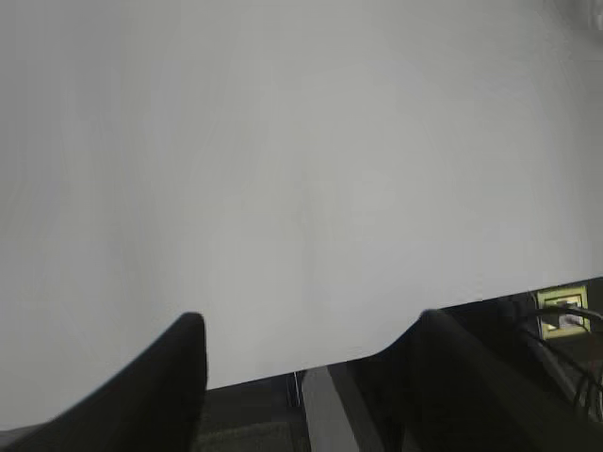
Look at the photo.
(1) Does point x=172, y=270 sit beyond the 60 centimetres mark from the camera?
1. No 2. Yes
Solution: 1. No
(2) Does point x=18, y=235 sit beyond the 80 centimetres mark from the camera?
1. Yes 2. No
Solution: 2. No
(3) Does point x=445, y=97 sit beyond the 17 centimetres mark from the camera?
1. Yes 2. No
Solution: 1. Yes
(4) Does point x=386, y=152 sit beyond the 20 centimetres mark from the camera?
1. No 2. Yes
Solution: 2. Yes
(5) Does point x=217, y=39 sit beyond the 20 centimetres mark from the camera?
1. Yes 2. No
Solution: 1. Yes
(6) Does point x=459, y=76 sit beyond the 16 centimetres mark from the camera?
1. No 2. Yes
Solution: 2. Yes
